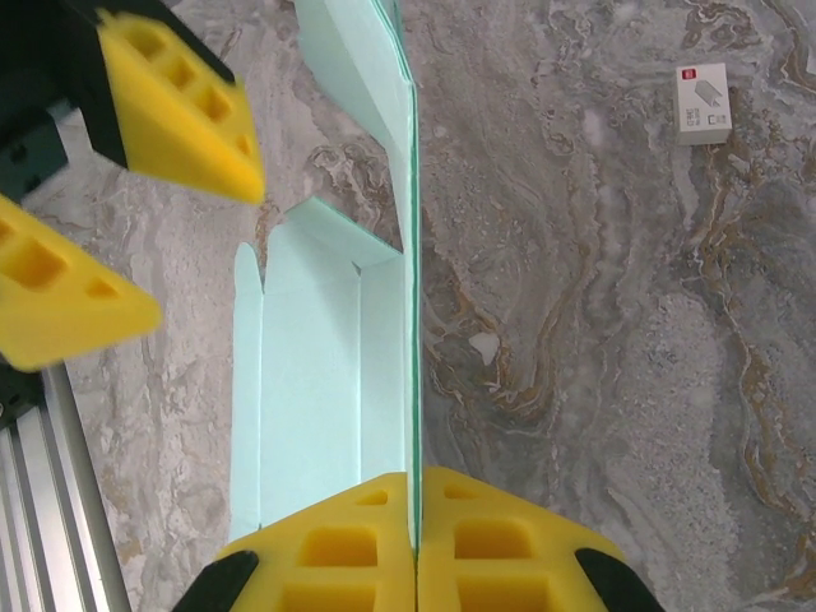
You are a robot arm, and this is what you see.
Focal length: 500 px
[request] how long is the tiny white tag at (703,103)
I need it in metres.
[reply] 0.06m
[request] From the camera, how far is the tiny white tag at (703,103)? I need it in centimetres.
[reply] 33cm
